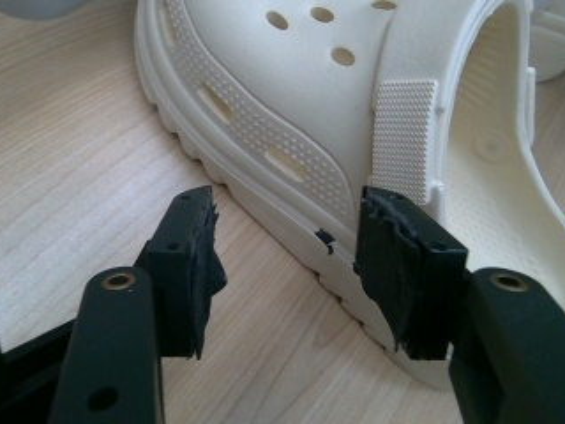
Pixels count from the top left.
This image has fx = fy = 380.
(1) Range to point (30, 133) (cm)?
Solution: 14.9 centimeters.
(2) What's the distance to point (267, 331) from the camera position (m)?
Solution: 0.164 meters.
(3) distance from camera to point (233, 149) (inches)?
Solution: 6.1 inches.
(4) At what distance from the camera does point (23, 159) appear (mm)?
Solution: 145 millimeters.
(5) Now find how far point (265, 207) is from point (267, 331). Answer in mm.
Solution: 53 millimeters.
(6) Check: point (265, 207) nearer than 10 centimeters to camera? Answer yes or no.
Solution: No.
